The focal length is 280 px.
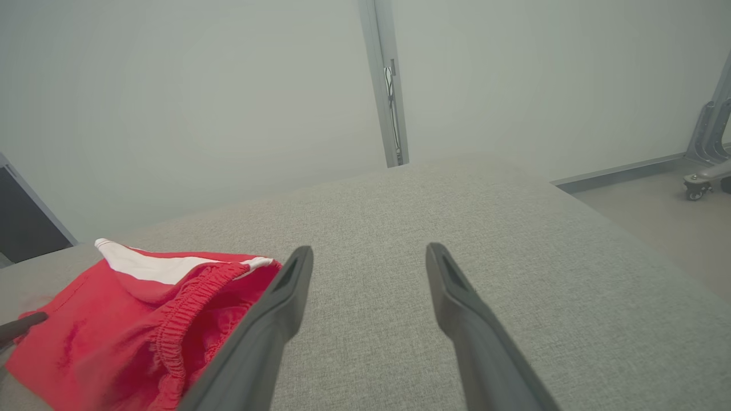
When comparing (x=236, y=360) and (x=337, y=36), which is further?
(x=337, y=36)

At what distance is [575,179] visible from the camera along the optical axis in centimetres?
91.0

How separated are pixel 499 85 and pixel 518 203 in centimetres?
53.4

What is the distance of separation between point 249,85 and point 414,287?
0.600 metres

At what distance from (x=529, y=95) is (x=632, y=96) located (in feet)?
1.083

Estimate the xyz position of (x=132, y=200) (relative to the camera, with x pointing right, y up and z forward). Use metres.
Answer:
(-0.607, 0.011, 0.730)

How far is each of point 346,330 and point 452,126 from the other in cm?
66.6

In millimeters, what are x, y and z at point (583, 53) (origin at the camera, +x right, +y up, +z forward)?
(564, 386, 704)

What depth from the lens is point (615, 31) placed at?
0.683m

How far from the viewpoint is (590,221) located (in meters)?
0.264

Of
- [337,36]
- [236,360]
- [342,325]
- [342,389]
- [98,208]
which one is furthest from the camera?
[98,208]

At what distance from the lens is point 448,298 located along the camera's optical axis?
8.7 centimetres

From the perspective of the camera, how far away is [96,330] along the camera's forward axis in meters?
0.232

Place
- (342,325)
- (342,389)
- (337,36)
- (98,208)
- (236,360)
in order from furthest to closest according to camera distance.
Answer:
1. (98,208)
2. (337,36)
3. (342,325)
4. (342,389)
5. (236,360)

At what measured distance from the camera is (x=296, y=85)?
64.8 centimetres

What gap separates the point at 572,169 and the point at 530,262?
0.842m

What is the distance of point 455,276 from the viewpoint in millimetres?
96

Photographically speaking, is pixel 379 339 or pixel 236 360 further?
pixel 379 339

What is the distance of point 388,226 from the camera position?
0.323m

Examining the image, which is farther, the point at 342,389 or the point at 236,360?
the point at 342,389

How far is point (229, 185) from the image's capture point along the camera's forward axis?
2.431 feet

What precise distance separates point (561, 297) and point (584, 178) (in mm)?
924

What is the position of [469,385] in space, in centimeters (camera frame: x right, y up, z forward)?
(2.6, -4.5, 6.9)
